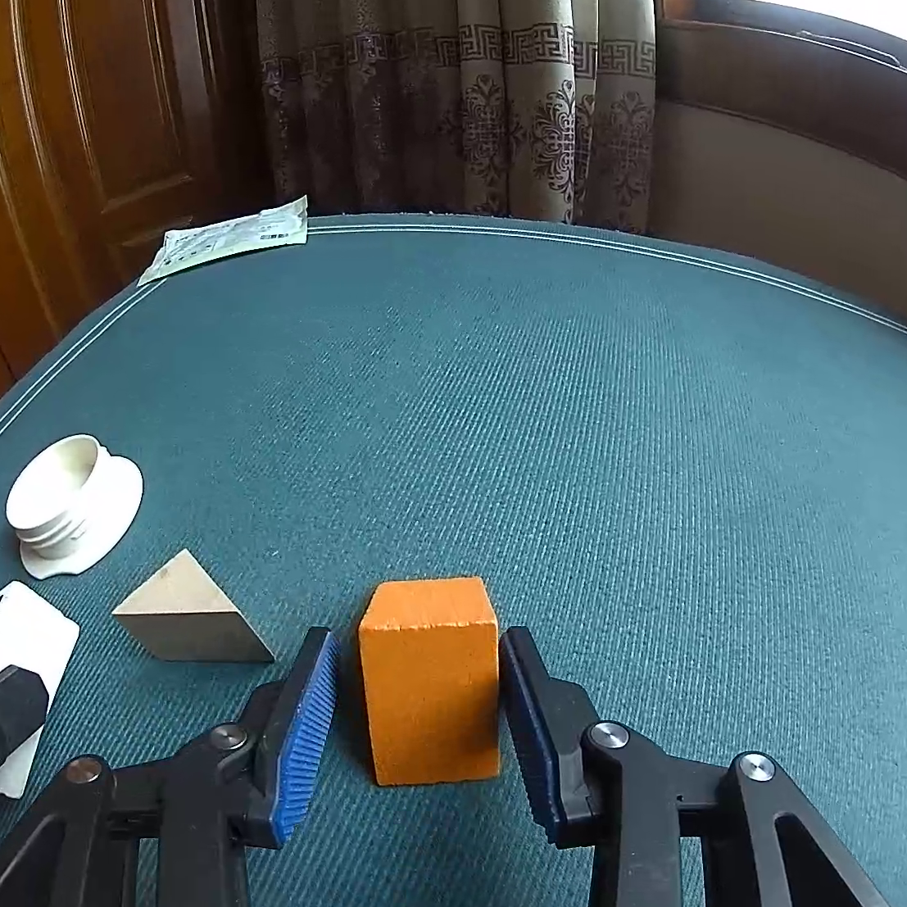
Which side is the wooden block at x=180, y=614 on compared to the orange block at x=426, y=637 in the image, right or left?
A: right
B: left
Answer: B
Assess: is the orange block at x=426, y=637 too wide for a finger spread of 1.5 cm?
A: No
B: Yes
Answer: B
